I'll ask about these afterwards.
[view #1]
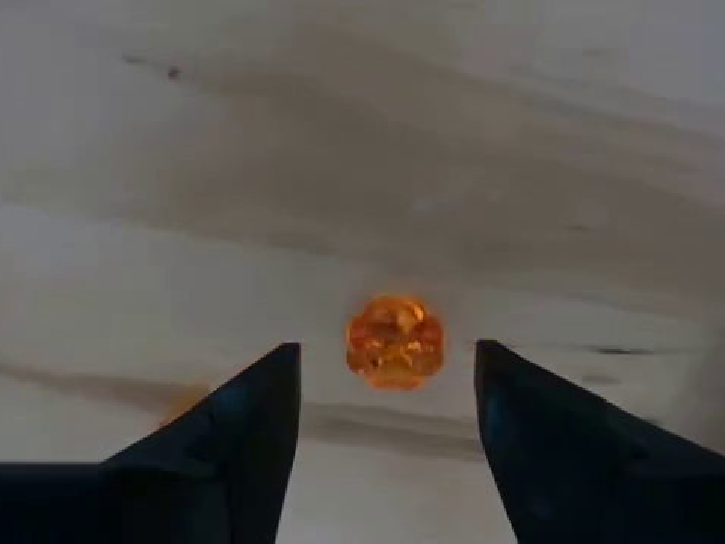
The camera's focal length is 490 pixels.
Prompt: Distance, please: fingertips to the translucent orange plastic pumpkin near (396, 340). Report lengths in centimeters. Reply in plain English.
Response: Right now, the translucent orange plastic pumpkin near (396, 340) is 0.6 cm from the gripper tips.

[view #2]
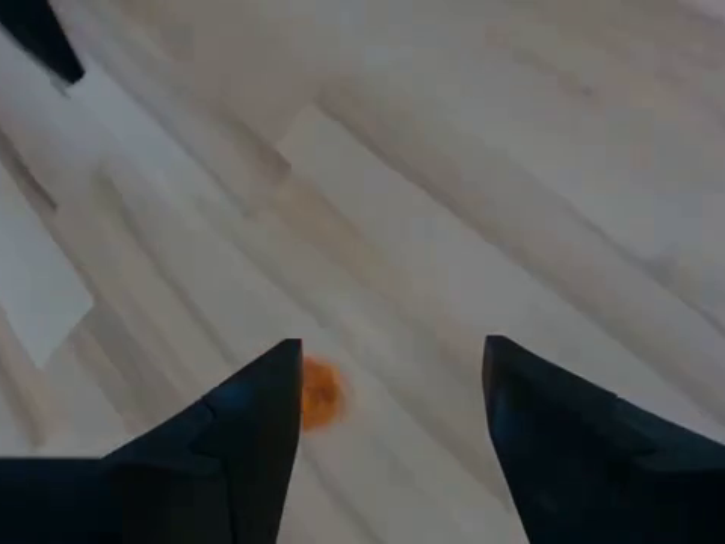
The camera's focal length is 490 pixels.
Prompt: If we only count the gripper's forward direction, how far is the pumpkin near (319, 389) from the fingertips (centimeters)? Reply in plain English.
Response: The along-axis distance from the fingertips to the pumpkin near (319, 389) works out to 5.1 cm.

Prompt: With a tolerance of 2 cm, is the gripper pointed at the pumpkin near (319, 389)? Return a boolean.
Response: False

